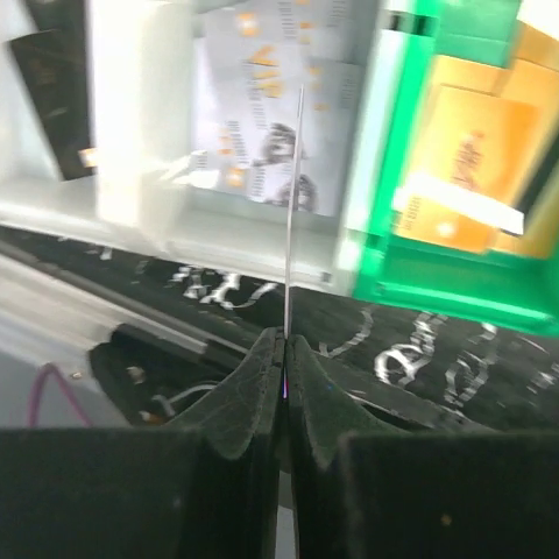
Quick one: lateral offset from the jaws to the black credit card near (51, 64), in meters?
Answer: 0.138 m to the left.
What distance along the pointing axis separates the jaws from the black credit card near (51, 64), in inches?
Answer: 8.0 in.
